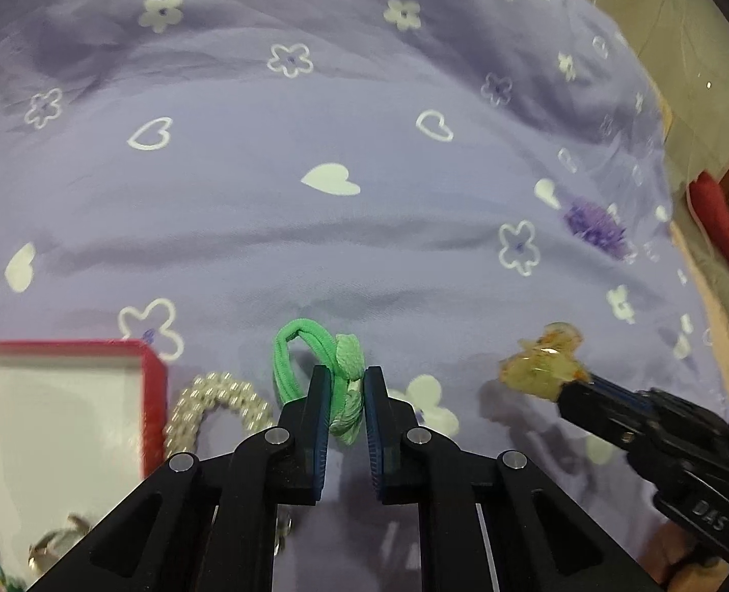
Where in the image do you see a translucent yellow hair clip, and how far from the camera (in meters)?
(544, 369), 0.116 meters

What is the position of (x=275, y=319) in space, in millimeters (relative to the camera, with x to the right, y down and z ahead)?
(-44, 12, 150)

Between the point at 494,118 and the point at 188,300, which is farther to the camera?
the point at 494,118

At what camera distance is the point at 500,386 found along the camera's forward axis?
0.161 m

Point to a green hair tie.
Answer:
[304,359]

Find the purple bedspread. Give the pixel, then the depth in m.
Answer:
(360, 247), 0.178 m

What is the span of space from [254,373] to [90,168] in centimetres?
19.8

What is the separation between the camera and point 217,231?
16.2 centimetres

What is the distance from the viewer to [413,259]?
0.602 feet

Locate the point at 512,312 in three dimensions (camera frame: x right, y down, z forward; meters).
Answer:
(0.095, 0.010, 0.187)

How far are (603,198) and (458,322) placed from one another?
0.438m

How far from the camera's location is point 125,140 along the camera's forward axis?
0.163 m

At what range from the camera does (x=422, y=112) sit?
0.265 metres

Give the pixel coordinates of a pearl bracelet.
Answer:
[218,399]

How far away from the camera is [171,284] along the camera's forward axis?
14.7 cm

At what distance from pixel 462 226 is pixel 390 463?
0.565 feet

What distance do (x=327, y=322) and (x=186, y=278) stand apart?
81 millimetres

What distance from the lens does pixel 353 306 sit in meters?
0.162

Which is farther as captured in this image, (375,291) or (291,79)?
(291,79)

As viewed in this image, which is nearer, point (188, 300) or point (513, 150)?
point (188, 300)

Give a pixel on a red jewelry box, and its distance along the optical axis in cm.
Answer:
[154,394], 10.5 cm

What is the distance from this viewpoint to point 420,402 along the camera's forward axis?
0.147m
